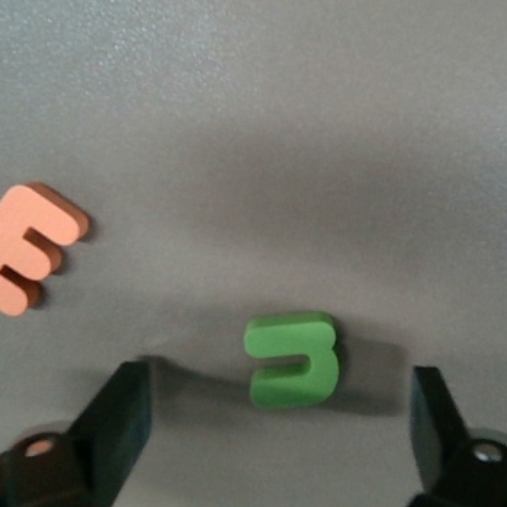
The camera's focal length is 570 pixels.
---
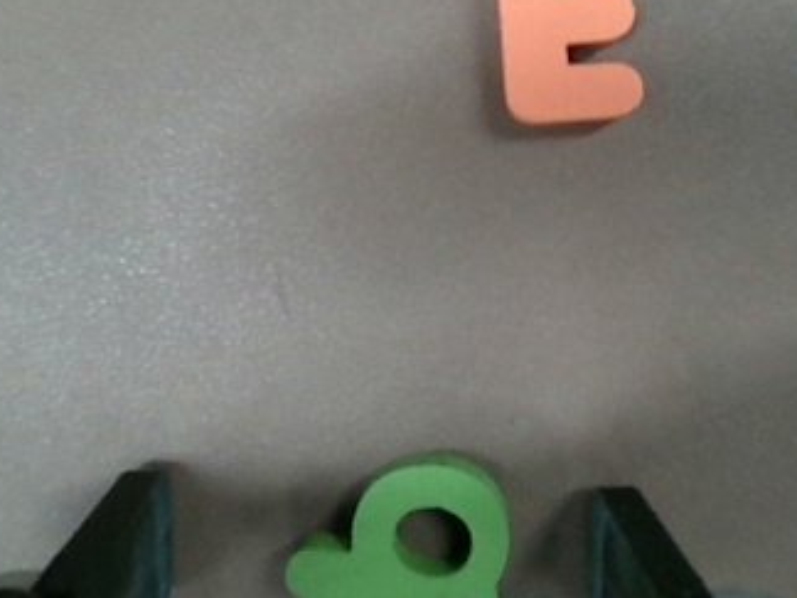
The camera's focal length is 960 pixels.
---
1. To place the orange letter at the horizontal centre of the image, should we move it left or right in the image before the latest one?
Right.
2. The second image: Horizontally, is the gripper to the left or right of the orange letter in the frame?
Left.
